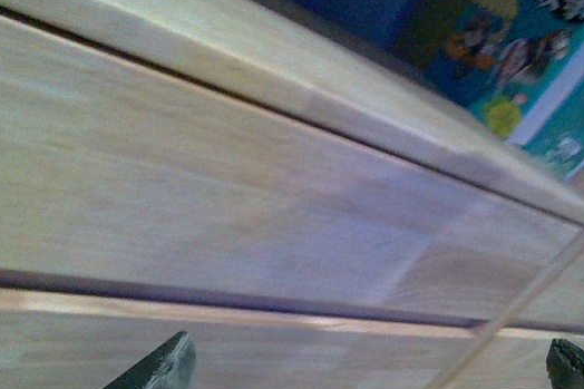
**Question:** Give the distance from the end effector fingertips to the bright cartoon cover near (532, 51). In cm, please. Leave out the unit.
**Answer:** 43

